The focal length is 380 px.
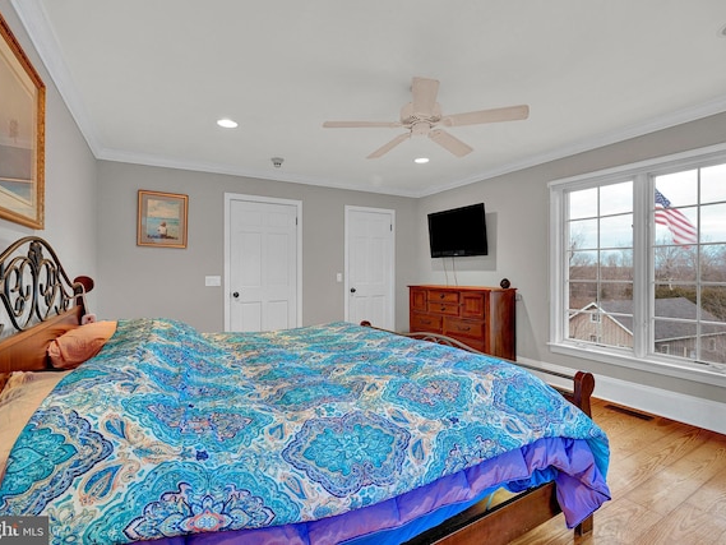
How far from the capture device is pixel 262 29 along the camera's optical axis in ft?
6.57

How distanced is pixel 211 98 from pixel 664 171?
3.75 m

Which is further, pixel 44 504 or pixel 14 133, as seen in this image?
pixel 14 133

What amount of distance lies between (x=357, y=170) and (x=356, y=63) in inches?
93.2

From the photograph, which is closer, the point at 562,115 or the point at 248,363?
the point at 248,363

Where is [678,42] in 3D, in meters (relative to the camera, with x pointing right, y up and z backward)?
(1.75, 1.27, -2.06)

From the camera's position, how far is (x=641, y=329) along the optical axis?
10.9ft

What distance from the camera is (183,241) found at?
4.31 m

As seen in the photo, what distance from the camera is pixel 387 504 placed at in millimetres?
1166

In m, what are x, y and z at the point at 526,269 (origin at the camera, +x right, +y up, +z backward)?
(1.87, 0.03, -4.28)

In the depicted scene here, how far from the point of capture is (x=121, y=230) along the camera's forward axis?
13.3 feet

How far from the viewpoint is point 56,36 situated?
206cm

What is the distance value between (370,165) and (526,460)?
11.9 ft

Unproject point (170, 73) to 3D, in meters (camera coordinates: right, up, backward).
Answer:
(-1.24, 1.28, -2.43)

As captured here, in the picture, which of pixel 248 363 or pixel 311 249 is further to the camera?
pixel 311 249

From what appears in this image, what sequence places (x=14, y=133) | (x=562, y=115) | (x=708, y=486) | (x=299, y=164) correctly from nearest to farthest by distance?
1. (x=14, y=133)
2. (x=708, y=486)
3. (x=562, y=115)
4. (x=299, y=164)

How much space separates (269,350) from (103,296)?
274 cm

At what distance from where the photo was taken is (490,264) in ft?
15.6

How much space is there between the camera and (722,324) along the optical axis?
2.87 m

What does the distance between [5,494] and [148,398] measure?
14.6 inches

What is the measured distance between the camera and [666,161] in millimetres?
3090

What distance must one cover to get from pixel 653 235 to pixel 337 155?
10.1 ft

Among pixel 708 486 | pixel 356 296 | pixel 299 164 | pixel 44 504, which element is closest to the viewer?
pixel 44 504
